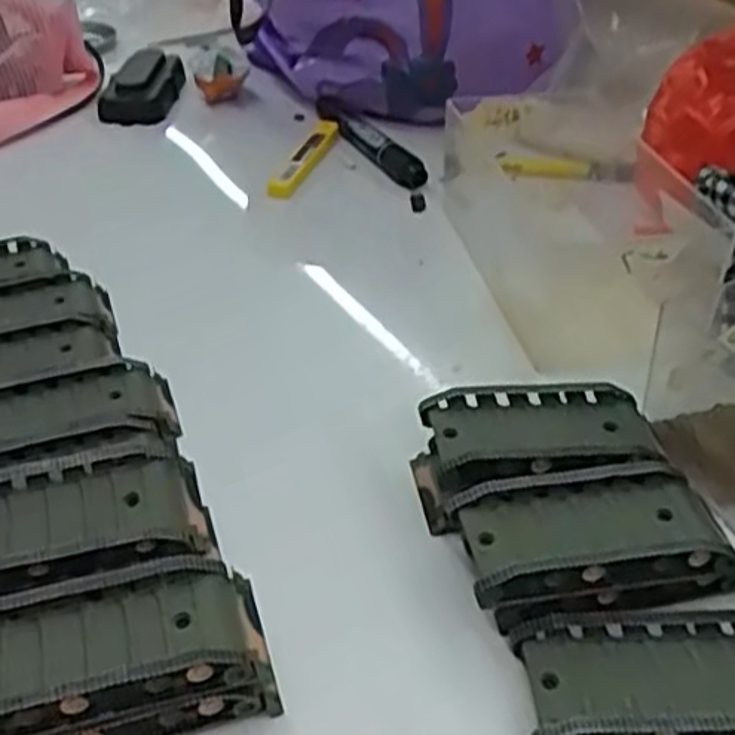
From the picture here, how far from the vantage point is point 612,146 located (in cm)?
62.8

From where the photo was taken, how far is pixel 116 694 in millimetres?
283

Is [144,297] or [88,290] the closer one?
[88,290]

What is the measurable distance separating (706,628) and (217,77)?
1.774 feet

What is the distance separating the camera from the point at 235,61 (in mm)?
718

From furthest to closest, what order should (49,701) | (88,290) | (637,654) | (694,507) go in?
(88,290), (694,507), (637,654), (49,701)

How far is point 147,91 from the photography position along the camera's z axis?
693 millimetres

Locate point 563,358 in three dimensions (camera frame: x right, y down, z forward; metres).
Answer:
(0.092, -0.005, 0.447)

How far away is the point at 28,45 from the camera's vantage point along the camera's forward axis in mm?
694

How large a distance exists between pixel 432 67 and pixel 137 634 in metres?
0.462

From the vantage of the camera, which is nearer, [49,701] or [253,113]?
[49,701]

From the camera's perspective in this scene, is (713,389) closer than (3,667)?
No

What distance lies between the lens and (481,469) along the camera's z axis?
356 mm

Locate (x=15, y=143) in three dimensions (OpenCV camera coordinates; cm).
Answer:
(-25.5, -16.2, 65.5)

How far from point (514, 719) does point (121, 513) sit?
0.153 meters

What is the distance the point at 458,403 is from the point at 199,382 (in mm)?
396

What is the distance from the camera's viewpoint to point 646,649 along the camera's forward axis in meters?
0.322

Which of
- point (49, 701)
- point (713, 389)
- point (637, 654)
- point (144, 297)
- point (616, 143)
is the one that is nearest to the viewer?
point (49, 701)

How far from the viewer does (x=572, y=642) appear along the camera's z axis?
32.4 centimetres

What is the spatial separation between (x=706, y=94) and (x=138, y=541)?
40.7 cm

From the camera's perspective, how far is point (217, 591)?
1.029 ft

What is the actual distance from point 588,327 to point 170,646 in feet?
0.806

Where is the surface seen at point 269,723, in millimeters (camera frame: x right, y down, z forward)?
(-32, 116, 310)
